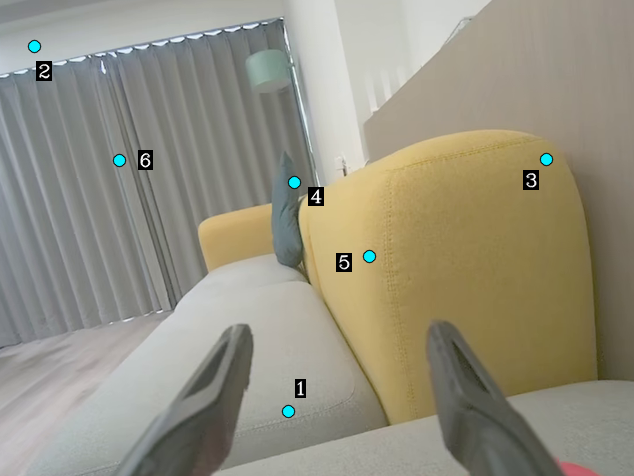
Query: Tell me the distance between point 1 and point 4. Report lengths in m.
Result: 1.4 metres.
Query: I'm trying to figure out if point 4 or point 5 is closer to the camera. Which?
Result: Point 5.
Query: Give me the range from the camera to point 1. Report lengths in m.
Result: 0.6 metres.
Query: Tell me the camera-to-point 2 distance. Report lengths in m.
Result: 3.5 metres.
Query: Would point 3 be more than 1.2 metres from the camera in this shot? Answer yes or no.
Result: No.
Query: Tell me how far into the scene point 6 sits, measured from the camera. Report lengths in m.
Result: 3.7 metres.
